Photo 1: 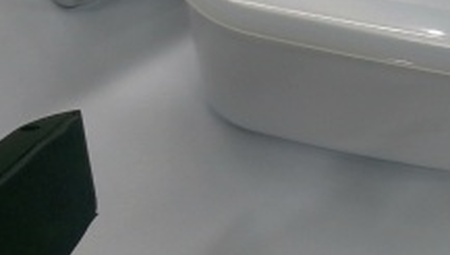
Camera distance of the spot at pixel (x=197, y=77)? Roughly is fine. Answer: 18 centimeters
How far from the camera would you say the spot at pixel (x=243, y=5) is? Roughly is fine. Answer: 11 centimeters
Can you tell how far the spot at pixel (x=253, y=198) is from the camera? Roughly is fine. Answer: 15 centimeters
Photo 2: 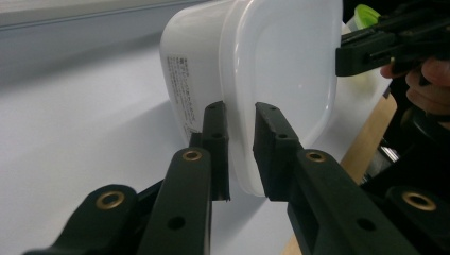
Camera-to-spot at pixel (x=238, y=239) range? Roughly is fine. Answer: 16 centimeters
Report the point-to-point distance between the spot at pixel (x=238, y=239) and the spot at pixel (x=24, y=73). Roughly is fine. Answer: 18 centimeters
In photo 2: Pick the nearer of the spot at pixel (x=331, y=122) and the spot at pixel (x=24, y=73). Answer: the spot at pixel (x=24, y=73)
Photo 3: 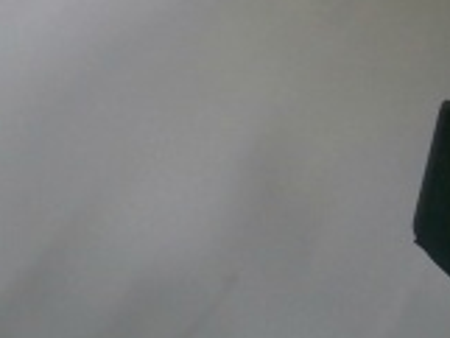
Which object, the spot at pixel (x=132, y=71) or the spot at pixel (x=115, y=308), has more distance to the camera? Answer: the spot at pixel (x=132, y=71)
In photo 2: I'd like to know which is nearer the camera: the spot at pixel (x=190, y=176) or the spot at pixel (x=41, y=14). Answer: the spot at pixel (x=190, y=176)
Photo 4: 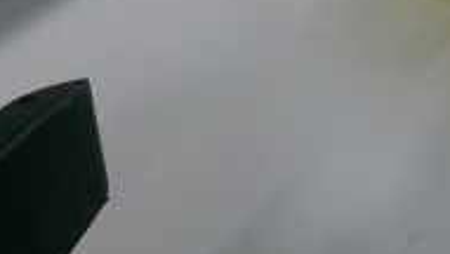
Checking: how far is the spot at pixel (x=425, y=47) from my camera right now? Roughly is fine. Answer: 16 centimeters
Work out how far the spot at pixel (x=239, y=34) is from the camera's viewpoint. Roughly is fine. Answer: 18 centimeters
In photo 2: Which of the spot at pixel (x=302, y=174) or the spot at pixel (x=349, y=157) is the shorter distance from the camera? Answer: the spot at pixel (x=302, y=174)
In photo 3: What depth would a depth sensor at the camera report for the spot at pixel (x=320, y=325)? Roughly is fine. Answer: 14 centimeters
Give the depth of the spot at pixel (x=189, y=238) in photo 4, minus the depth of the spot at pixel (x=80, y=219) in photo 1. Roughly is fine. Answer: 5 centimeters
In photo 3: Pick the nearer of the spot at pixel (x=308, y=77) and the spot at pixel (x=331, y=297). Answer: the spot at pixel (x=331, y=297)
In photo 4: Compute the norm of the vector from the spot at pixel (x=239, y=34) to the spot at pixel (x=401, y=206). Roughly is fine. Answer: 8 centimeters
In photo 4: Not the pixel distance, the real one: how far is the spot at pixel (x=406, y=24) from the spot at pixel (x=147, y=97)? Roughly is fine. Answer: 9 centimeters
